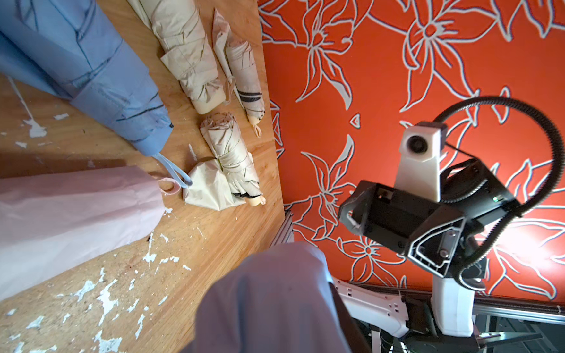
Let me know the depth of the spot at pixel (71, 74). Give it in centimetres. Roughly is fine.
The spot at pixel (71, 74) sits about 16 cm away.
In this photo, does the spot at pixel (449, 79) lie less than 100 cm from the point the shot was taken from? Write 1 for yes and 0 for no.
1
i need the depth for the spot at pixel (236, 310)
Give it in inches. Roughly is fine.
Maybe 3 in.
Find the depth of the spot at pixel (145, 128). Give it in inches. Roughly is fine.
Roughly 9 in from the viewpoint.
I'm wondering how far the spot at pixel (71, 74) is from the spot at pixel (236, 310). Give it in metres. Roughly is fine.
Roughly 0.21 m.
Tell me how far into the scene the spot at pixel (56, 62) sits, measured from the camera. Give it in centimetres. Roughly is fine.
The depth is 16 cm.
